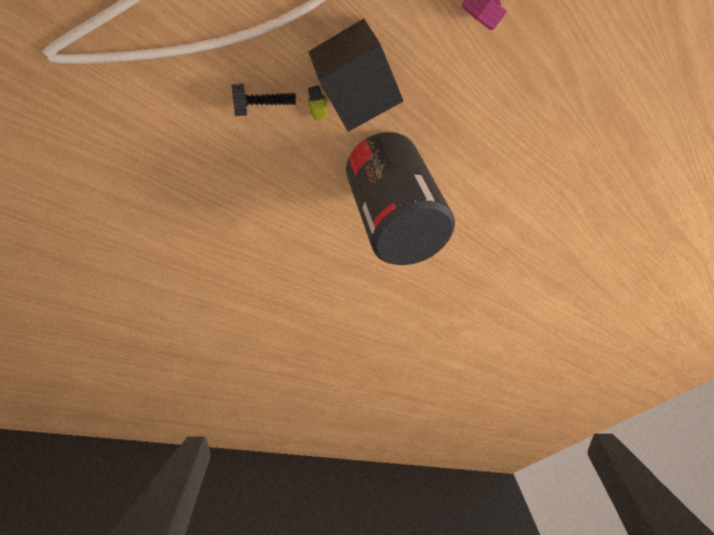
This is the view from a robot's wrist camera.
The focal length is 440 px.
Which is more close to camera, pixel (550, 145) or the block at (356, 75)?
block at (356, 75)
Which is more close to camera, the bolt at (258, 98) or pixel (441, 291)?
bolt at (258, 98)
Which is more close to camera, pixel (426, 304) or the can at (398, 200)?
can at (398, 200)
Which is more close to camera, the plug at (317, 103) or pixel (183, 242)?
plug at (317, 103)
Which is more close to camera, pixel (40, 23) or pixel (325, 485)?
pixel (40, 23)
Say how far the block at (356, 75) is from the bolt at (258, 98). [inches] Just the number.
3.3
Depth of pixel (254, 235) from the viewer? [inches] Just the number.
18.9
